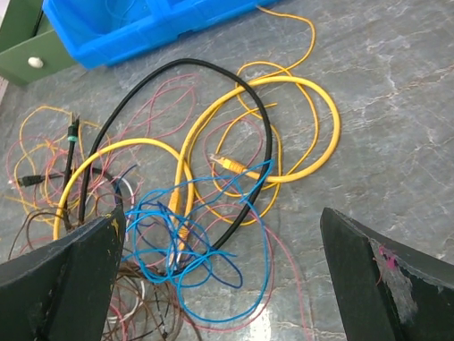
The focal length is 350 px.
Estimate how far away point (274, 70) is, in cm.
39.2
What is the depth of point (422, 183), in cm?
28.4
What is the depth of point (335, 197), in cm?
30.9
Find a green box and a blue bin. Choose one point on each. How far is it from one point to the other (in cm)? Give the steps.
Green box: pixel (30, 40), depth ~ 52.3 cm
Blue bin: pixel (114, 6), depth ~ 57.1 cm
Gap in the image plane ~ 13.4 cm
Depth gap = 57.1 - 52.3 = 4.8 cm
Total distance = sqrt(gap in the image plane**2 + depth gap**2) = sqrt(13.4**2 + 4.8**2) = 14.2 cm
